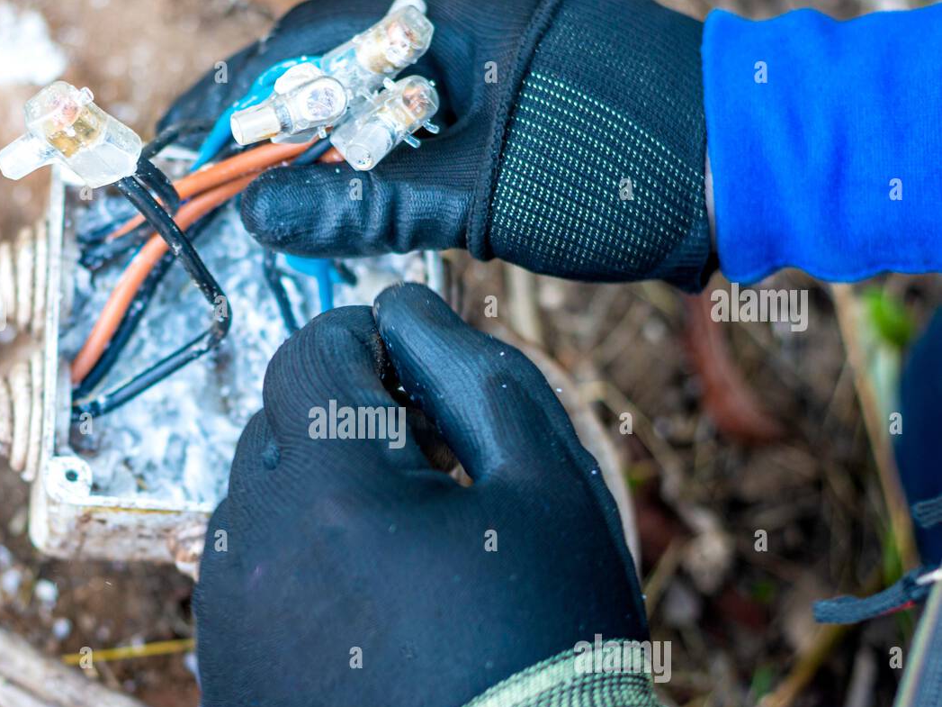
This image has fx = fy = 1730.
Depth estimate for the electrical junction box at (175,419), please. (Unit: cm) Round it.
50 cm
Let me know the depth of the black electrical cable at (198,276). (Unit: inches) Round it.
18 in
